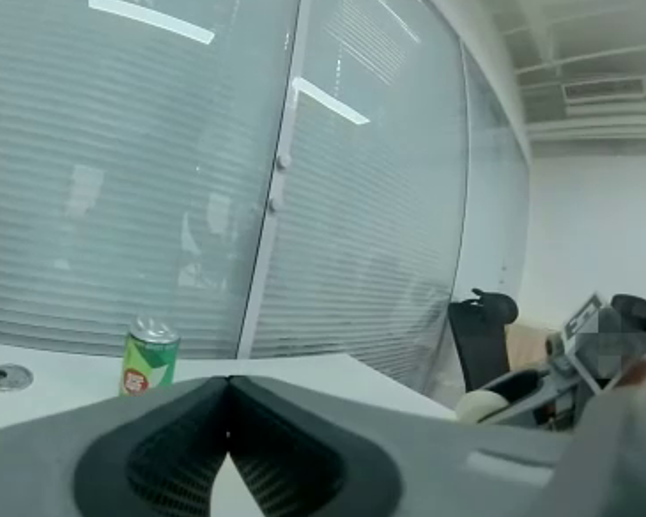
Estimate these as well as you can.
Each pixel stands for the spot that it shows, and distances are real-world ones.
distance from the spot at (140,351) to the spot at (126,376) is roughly 43 millimetres
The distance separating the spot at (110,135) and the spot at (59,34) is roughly 229 millimetres.
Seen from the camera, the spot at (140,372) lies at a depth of 232 millimetres.
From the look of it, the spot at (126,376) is 233 millimetres from the camera.
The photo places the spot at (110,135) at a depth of 330 millimetres.
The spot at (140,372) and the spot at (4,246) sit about 338 millimetres from each other.
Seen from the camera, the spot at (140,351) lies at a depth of 232 millimetres.
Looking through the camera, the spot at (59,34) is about 224 millimetres away.
